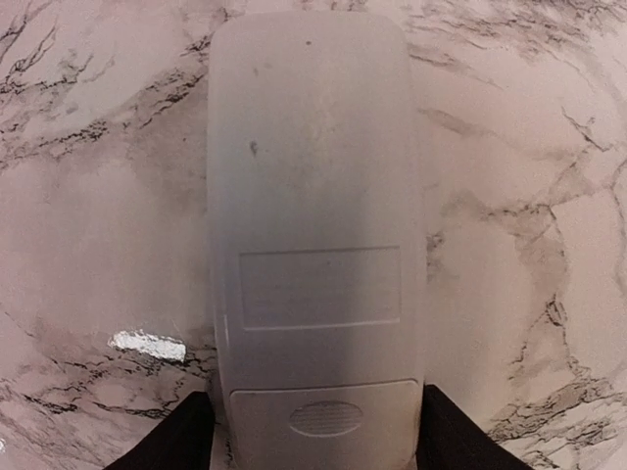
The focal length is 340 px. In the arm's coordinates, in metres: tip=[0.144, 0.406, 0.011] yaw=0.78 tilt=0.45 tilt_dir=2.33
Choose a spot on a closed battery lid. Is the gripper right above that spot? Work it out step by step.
Closed battery lid: at (323, 416)
Going straight down, the gripper lands at: (313, 401)
Error right in the picture ≈ 0.002 m
Error up in the picture ≈ 0.005 m, ignoring height (the point only appears below the landing spot because of the viewpoint)
Picture right, in the arm's axes = (cos(yaw), sin(yaw)) = (cos(0.78), sin(0.78)) = (0.711, 0.703)
Picture up, in the arm's axes = (-sin(yaw), cos(yaw)) = (-0.703, 0.711)
Move = error right · picture right + error up · picture up = 0.002 · (0.711, 0.703) + 0.005 · (-0.703, 0.711) = (-0.002, 0.005) m
Goal = tip + move = (0.144, 0.406) + (-0.002, 0.005) = (0.142, 0.411) m
Length of the move = √((-0.002)² + 0.005²) = 0.005 m
Lined up (within 0.02 m)? 0.005 < 0.02, so yes
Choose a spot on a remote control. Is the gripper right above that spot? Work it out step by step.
Remote control: at (313, 176)
Going straight down, the gripper lands at: (313, 401)
Error right in the picture ≈ 0.000 m
Error up in the picture ≈ 0.064 m
Picture right, in the arm's axes = (cos(yaw), sin(yaw)) = (cos(0.78), sin(0.78)) = (0.711, 0.703)
Picture up, in the arm's axes = (-sin(yaw), cos(yaw)) = (-0.703, 0.711)
Move = error right · picture right + error up · picture up = 0.000 · (0.711, 0.703) + 0.064 · (-0.703, 0.711) = (-0.045, 0.046) m
Goal = tip + move = (0.144, 0.406) + (-0.045, 0.046) = (0.099, 0.452) m
Length of the move = √((-0.045)² + 0.046²) = 0.064 m
Lined up (within 0.02 m)? 0.064 ≥ 0.02, so no
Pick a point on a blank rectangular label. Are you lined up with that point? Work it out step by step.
Blank rectangular label: at (320, 287)
Going straight down, the gripper lands at: (313, 401)
Error right in the picture ≈ 0.001 m
Error up in the picture ≈ 0.040 m
Picture right, in the arm's axes = (cos(yaw), sin(yaw)) = (cos(0.78), sin(0.78)) = (0.711, 0.703)
Picture up, in the arm's axes = (-sin(yaw), cos(yaw)) = (-0.703, 0.711)
Move = error right · picture right + error up · picture up = 0.001 · (0.711, 0.703) + 0.040 · (-0.703, 0.711) = (-0.027, 0.029) m
Goal = tip + move = (0.144, 0.406) + (-0.027, 0.029) = (0.117, 0.435) m
Length of the move = √((-0.027)² + 0.029²) = 0.040 m
Lined up (within 0.02 m)? 0.040 ≥ 0.02, so no
